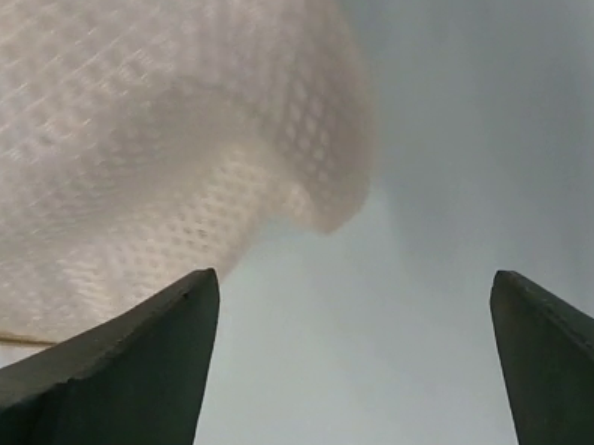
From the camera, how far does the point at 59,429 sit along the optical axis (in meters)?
0.077

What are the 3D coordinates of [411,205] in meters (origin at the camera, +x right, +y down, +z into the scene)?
(0.045, -0.007, 0.230)

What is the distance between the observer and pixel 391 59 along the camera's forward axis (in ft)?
0.700

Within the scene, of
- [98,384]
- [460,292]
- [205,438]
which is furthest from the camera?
[205,438]

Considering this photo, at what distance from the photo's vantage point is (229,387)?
0.307 metres

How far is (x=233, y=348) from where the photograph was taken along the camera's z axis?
298 millimetres

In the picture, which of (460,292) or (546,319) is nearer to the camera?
(546,319)

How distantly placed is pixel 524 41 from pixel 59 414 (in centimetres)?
17.6

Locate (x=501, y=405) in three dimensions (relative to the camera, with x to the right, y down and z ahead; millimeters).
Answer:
(84, 75, 234)

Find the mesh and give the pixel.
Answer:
(83, 80)

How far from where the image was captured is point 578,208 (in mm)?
198

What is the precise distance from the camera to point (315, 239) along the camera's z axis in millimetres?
256

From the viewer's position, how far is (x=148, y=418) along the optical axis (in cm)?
10.6

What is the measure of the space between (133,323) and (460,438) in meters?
0.185

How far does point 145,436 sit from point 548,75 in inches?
6.46

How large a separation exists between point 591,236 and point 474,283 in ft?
0.157

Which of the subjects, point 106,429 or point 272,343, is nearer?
point 106,429

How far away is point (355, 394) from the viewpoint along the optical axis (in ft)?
0.881
